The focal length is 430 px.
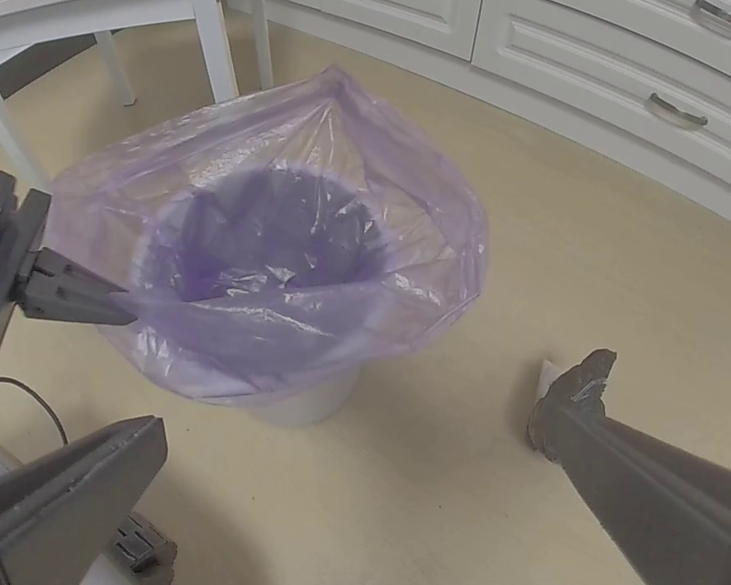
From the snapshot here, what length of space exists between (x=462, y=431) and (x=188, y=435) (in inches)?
13.06

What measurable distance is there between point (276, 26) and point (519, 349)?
100.8 cm

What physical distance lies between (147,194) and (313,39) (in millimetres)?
823

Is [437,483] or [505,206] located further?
[505,206]

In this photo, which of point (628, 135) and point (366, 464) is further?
point (628, 135)

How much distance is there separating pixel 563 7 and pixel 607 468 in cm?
76.2

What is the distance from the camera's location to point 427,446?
1.665 feet

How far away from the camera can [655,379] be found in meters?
0.543

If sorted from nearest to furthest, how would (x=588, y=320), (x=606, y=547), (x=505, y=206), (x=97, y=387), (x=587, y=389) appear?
(x=587, y=389) < (x=606, y=547) < (x=97, y=387) < (x=588, y=320) < (x=505, y=206)

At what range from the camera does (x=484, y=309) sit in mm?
601

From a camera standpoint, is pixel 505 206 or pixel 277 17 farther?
pixel 277 17

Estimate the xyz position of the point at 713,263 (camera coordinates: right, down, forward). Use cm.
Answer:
(61.6, -2.7, 64.0)

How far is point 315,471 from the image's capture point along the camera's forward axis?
0.491 m

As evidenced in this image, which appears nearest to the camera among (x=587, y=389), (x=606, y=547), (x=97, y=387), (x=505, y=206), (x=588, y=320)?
(x=587, y=389)

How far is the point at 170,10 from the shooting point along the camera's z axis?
1.153 ft

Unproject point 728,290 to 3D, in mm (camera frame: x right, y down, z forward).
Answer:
(620, 23, 612)

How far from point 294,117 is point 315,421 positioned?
0.348m

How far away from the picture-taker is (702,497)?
0.182 ft

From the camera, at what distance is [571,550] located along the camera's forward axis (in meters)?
0.444

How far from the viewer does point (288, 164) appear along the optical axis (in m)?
0.393

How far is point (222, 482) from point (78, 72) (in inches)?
42.37

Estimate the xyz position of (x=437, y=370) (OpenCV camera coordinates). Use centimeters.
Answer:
(9.2, 10.1, 55.4)

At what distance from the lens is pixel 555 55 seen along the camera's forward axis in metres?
0.656
